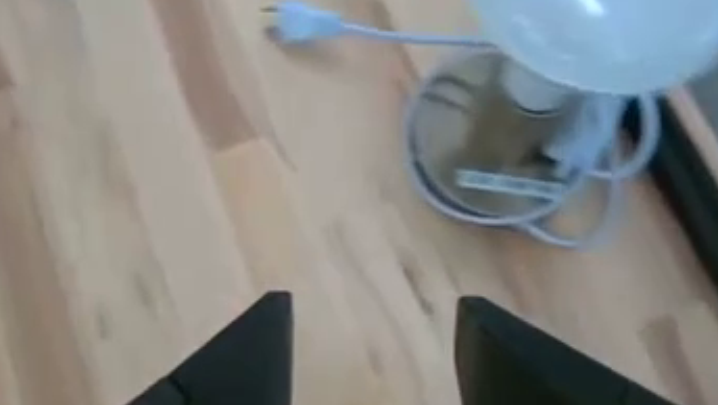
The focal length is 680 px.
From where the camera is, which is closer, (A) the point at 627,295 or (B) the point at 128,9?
(A) the point at 627,295

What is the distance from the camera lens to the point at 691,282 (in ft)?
1.220

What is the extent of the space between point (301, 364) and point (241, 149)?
12.4 cm

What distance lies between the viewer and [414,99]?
0.379m

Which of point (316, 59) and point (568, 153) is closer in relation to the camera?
point (568, 153)

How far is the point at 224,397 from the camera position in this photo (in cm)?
7.0

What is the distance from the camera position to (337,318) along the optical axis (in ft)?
1.167

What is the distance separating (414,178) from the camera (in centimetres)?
37.7

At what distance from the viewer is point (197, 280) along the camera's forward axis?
14.09 inches

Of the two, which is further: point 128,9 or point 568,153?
point 128,9

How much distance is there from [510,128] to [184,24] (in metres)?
0.205

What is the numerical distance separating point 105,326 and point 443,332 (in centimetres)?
17.7

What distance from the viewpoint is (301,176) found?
1.243 feet

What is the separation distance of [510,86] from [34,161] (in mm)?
261

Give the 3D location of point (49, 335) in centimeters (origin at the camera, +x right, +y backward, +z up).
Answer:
(-16.3, -34.5, -6.9)

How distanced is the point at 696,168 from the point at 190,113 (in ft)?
0.914

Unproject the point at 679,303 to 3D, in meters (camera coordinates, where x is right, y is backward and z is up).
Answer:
(0.167, -0.368, -0.053)

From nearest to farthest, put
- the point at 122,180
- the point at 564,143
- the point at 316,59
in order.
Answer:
the point at 564,143, the point at 122,180, the point at 316,59

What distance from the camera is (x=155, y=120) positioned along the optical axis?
385 mm

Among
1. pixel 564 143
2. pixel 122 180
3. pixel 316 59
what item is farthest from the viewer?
pixel 316 59

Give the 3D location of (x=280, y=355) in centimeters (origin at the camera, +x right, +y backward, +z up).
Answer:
(-1.0, -8.7, -2.0)

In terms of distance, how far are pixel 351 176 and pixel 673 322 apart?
0.185 meters

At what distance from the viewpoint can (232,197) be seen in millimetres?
373
